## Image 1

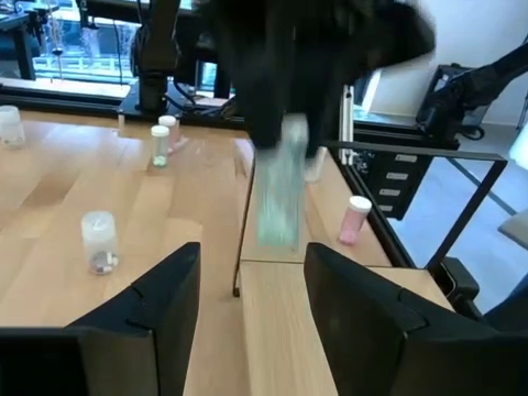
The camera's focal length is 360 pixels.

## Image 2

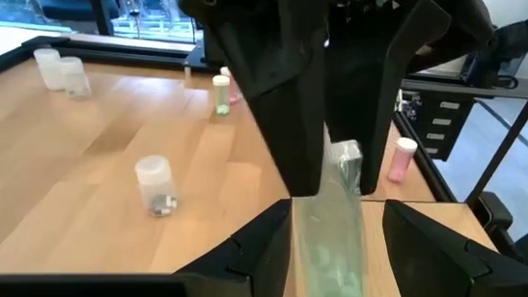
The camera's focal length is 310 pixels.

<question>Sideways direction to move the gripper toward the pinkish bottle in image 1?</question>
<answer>right</answer>
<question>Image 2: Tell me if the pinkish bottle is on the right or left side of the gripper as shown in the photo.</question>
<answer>right</answer>
